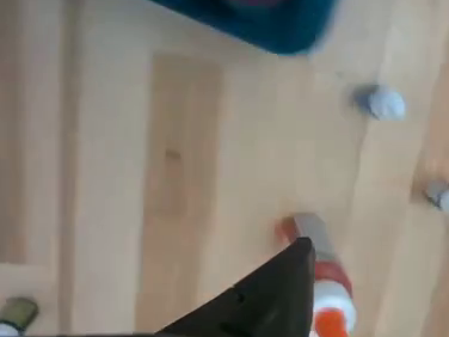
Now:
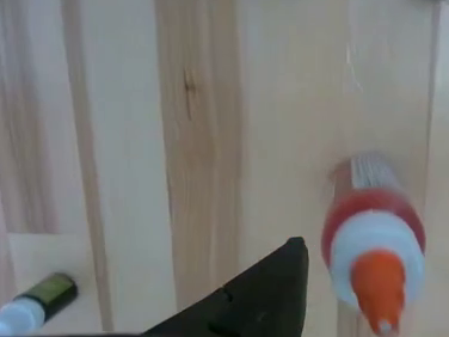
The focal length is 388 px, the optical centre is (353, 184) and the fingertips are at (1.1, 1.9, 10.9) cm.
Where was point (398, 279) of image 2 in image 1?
[343, 326]
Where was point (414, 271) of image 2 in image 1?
[349, 316]
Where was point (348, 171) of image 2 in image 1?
[292, 225]
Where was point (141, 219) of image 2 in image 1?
[111, 256]
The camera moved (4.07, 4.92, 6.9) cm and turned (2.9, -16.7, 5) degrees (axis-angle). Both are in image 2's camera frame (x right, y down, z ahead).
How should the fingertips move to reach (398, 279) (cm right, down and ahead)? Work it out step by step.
In image 1: (343, 326)
Lens distortion: small
Corrected for the turn = (343, 326) rotated by (-2.9, 16.7, -5) degrees = (474, 350)
Disparity in x = 474 − 398 = 76 px
Pixels from centre = 474 − 353 = 121 px
Depth = (focal length × move right − pixels from centre × move ahead) / disparity = (388 × 4.07 − 121 × 6.9) / 76 = (1579.16 − 834.9) / 76 = 744.26 / 76 = 9.8 cm
Right of the camera = (x − centre x) × depth / focal length = (398 − 353) × 9.8 / 388 = 1.1 cm
Down from the camera = (y − centre y) × depth / focal length = (279 − 184) × 9.8 / 388 = 2.4 cm
From the fingertips = (right, down, depth) − fingertips = (1.1, 2.4, 9.8) − (1.1, 1.9, 10.9) = (0.0, 0.5, -1.1) cm
Between the fingers? yes
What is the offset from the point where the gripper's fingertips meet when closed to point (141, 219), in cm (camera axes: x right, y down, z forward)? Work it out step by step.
In image 1: (111, 256)
Lens distortion: small
Corrected for the turn = (111, 256) rotated by (-2.9, 16.7, -5) degrees = (252, 281)
Disparity in x = 252 − 141 = 111 px
Pixels from centre = 252 − 353 = -101 px
Depth = (focal length × move right − pixels from centre × move ahead) / disparity = (388 × 4.07 − (-101) × 6.9) / 111 = (1579.16 − (-696.9)) / 111 = 2276.06 / 111 = 20.5 cm
Right of the camera = (x − centre x) × depth / focal length = (141 − 353) × 20.5 / 388 = -11.2 cm
Down from the camera = (y − centre y) × depth / focal length = (219 − 184) × 20.5 / 388 = 1.8 cm
From the fingertips = (right, down, depth) − fingertips = (-11.2, 1.8, 20.5) − (1.1, 1.9, 10.9) = (-12.3, -0.1, 9.6) cm
Between the fingers? no
